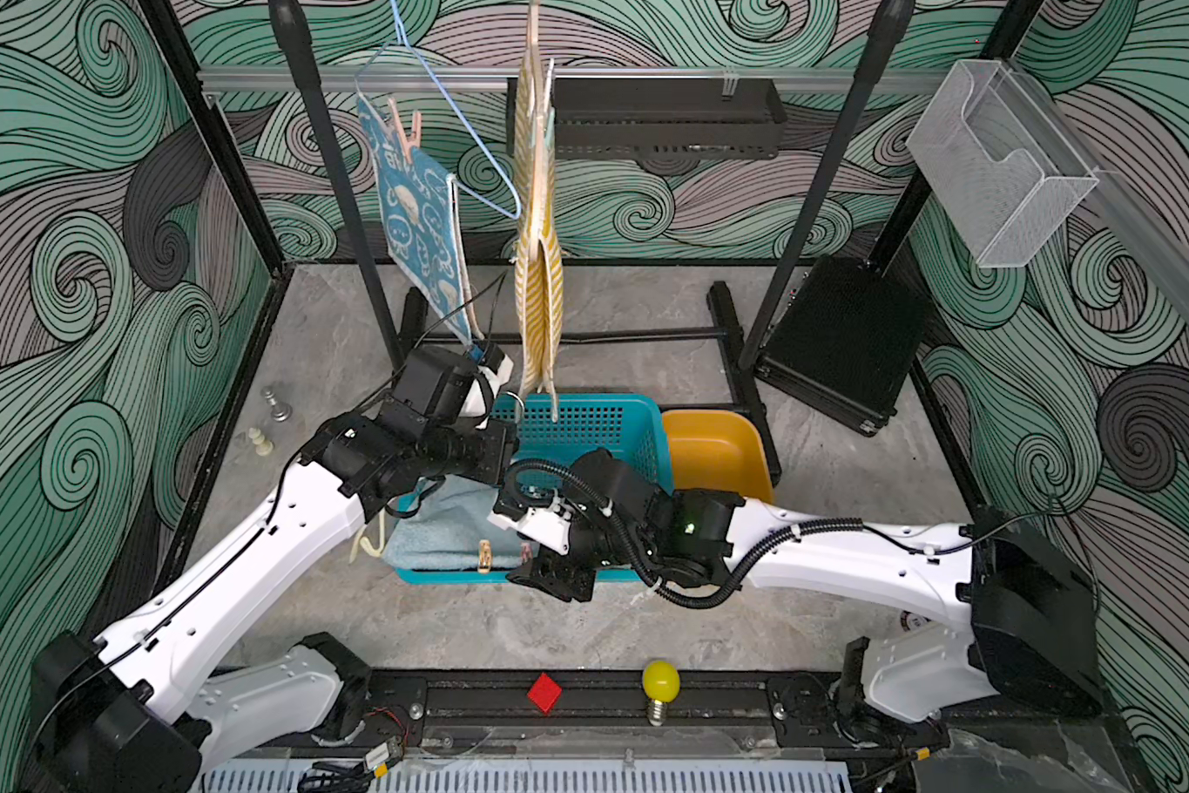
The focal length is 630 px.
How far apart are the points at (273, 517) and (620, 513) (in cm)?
29.1
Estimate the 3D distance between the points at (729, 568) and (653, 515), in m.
0.08
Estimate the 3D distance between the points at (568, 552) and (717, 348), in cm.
56.1
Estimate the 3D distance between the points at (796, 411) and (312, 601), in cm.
77.1
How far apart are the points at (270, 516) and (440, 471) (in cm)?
18.1
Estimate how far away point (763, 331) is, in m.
0.95
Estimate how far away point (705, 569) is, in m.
0.56
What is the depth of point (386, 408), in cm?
58.1
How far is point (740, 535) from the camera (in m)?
0.54
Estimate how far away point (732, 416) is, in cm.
93.6
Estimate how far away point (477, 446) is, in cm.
66.0
